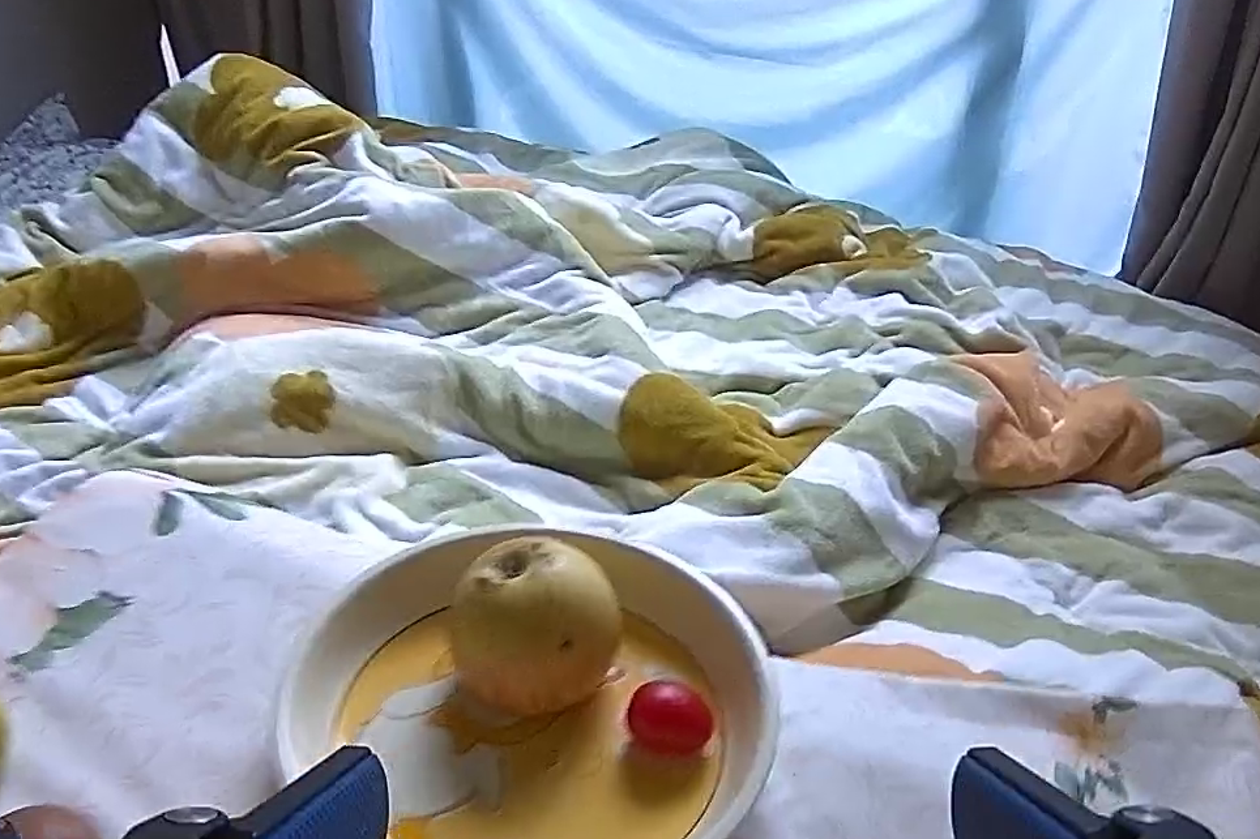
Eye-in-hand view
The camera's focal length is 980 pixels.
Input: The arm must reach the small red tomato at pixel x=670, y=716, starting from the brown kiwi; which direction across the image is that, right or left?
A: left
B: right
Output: B
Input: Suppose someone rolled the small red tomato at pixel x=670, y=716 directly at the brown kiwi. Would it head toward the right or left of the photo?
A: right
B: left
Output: B
